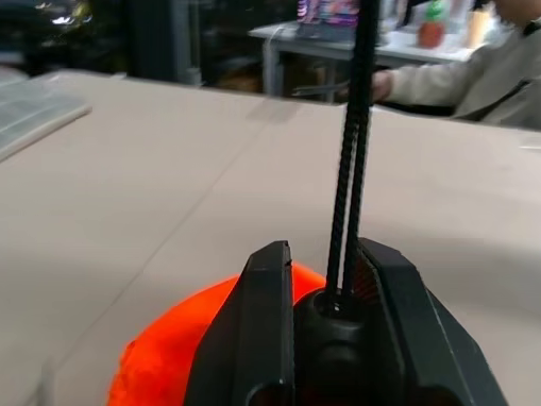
> Could you estimate how far the person at (536, 51) is from the camera in m?
~0.736 m
> Quick one: depth of point (310, 305) in m?
~0.076 m
> How far from the camera would you say point (57, 395) is in m?
~0.193 m
> distance from camera to point (496, 107) in m?
~0.880 m
> Identify the one closer to the camera: point (511, 13) or point (31, 361).
point (31, 361)
> Estimate the distance between the camera and point (124, 290). Answer in m.
~0.261 m
